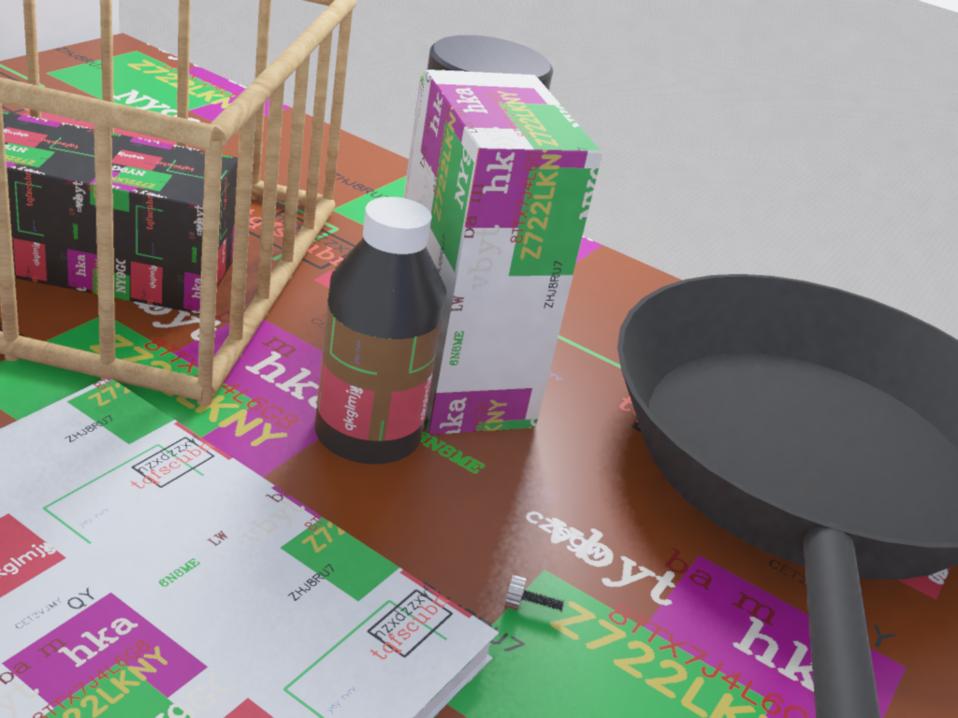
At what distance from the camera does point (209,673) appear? 422mm from the camera.
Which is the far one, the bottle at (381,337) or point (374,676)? The more distant is the bottle at (381,337).
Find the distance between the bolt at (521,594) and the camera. It's roughly 487mm from the lens.
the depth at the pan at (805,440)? Looks like 633mm.
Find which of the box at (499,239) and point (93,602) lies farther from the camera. The box at (499,239) is the more distant one.
